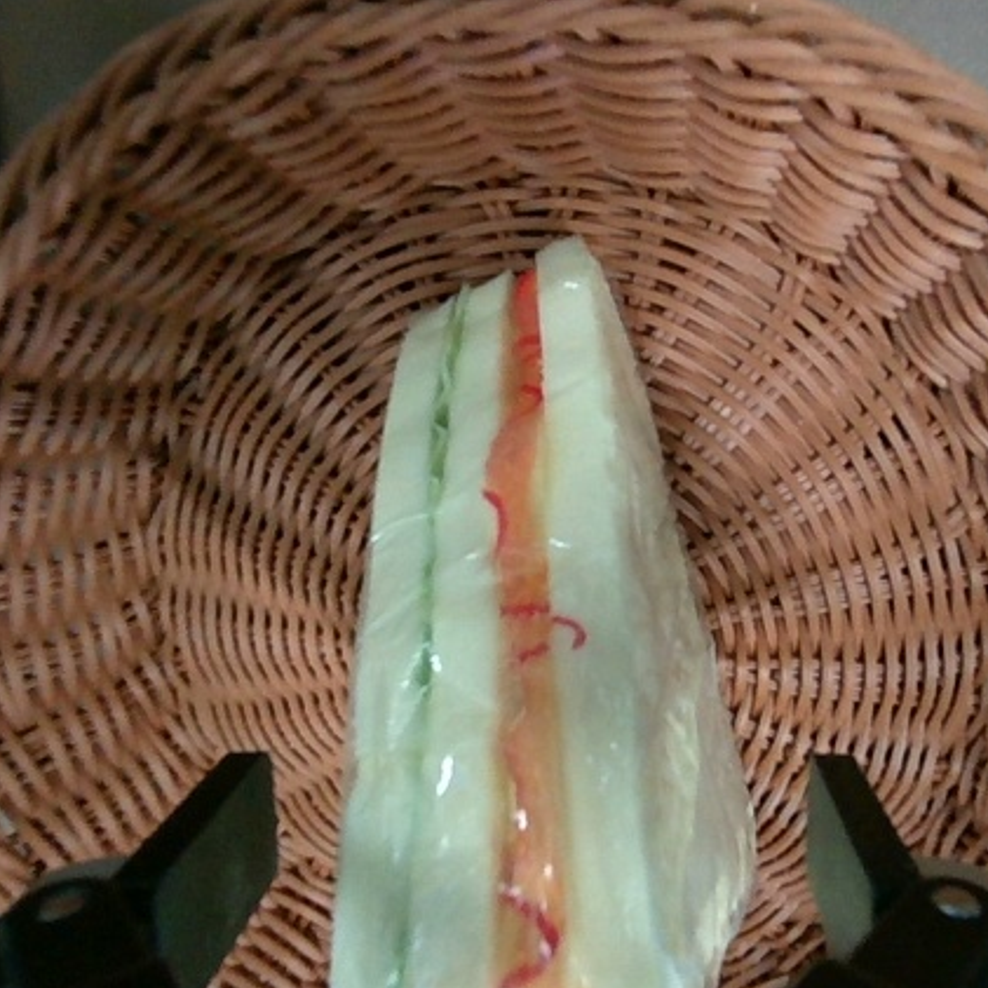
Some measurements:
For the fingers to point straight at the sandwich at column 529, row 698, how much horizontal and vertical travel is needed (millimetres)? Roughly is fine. left 1 mm / up 23 mm
